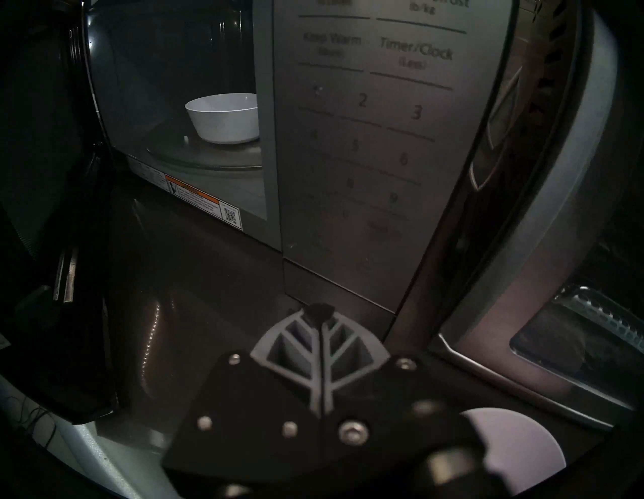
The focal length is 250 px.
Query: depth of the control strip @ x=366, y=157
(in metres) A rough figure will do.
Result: 0.10 metres.
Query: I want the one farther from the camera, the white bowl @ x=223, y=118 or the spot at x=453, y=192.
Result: The white bowl @ x=223, y=118.
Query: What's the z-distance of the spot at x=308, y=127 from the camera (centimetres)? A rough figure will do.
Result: 11 centimetres.
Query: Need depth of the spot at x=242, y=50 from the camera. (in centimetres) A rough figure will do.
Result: 47 centimetres.
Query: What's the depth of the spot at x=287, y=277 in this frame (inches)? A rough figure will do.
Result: 7 inches.
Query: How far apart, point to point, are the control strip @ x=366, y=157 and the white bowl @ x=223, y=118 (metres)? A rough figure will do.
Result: 0.26 metres.
